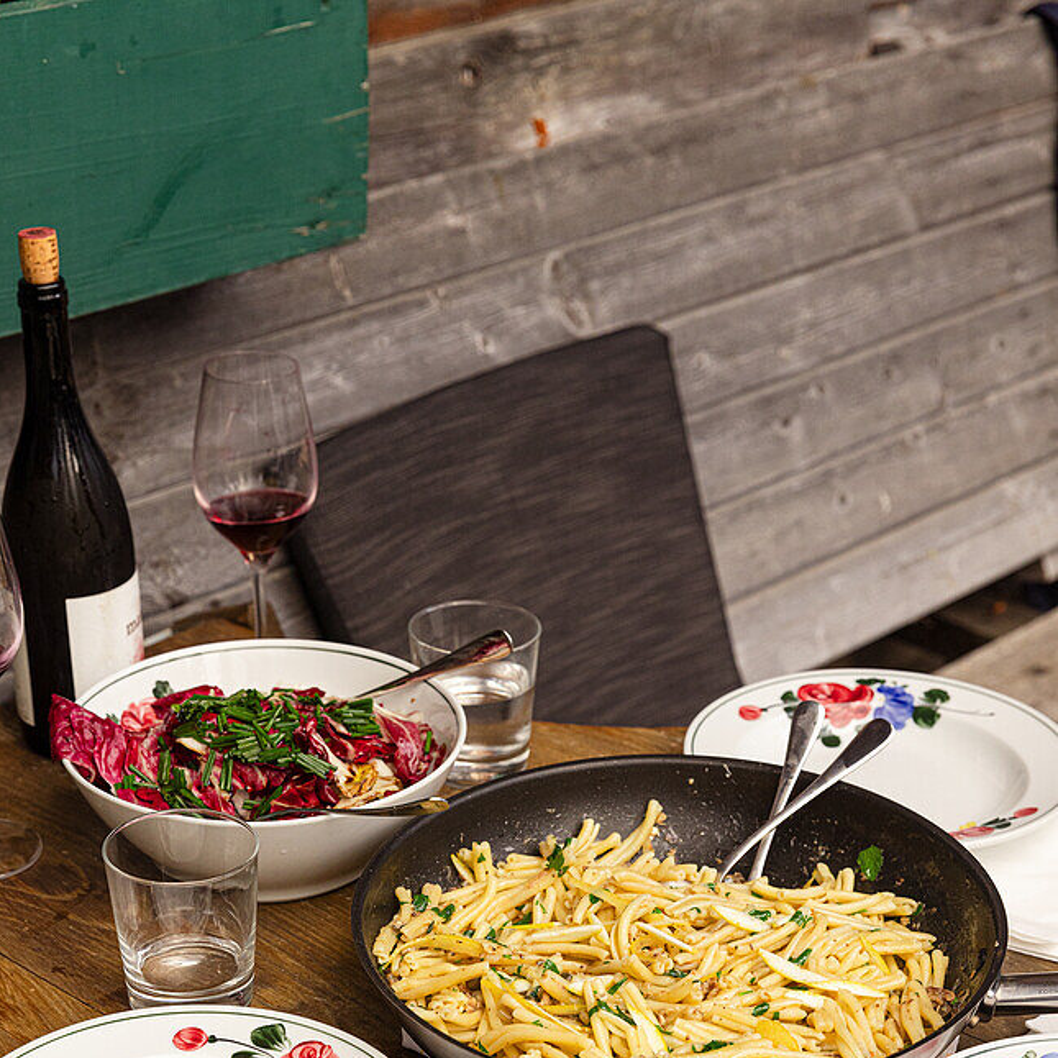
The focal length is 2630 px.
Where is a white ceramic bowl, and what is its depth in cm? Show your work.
Location: (287, 668)
Edges: (92, 686), (432, 794)
Apparent span = √((432 - 92)² + (794 - 686)²) = 357 px
Actual span ≈ 19.7 cm
Distance from the camera = focal length × actual span / apparent span = 2630 × 19.7 / 357 = 145.1 cm
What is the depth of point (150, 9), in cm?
154.6
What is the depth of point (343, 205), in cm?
172.9
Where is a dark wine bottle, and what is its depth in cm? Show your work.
Location: (64, 515)
Edges: (41, 227), (50, 750)
Apparent span = √((50 - 41)² + (750 - 227)²) = 523 px
Actual span ≈ 29.3 cm
Distance from the camera = focal length × actual span / apparent span = 2630 × 29.3 / 523 = 147.3 cm
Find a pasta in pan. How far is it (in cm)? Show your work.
Location: (661, 970)
Edges: (374, 948), (943, 991)
Apparent span = √((943 - 374)² + (991 - 948)²) = 571 px
Actual span ≈ 27.1 cm
Distance from the camera = focal length × actual span / apparent span = 2630 × 27.1 / 571 = 124.8 cm
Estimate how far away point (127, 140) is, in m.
1.578
